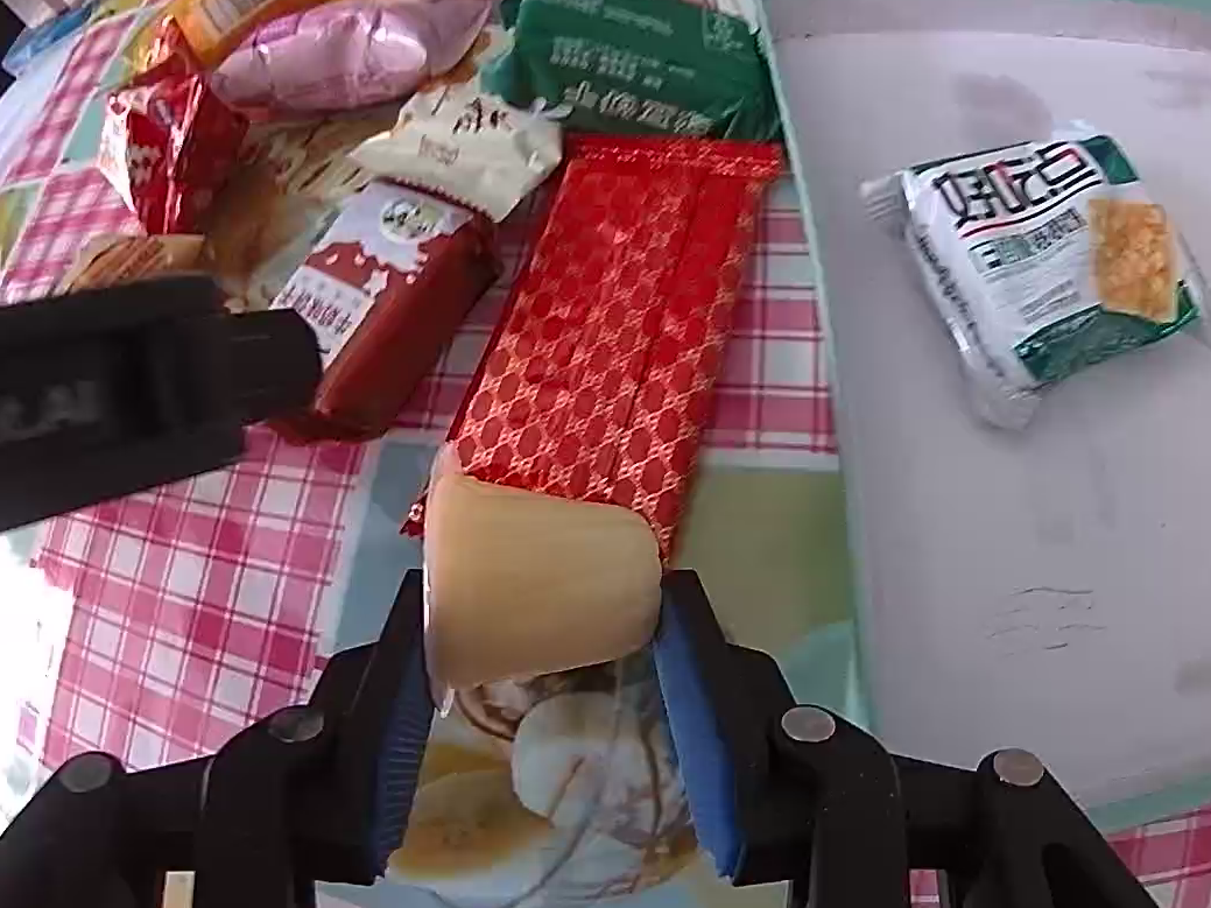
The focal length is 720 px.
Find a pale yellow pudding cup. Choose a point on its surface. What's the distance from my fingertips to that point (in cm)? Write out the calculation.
Where the fingertips would meet: at (548, 599), depth ~ 12.9 cm
Pale yellow pudding cup: at (541, 581), depth ~ 11.1 cm
Ahead = object depth - fingertip depth = 11.1 - 12.9 = -1.8 cm
Right of the fingertips ~ -0.1 cm
Down from the fingertips ~ -0.8 cm
Total distance = sqrt(ahead**2 + right**2 + down**2) = sqrt((-1.8)**2 + (-0.1)**2 + (-0.8)**2) = 2.0 cm
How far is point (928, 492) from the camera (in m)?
0.136
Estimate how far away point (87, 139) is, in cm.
30.6
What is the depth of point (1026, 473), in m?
0.130
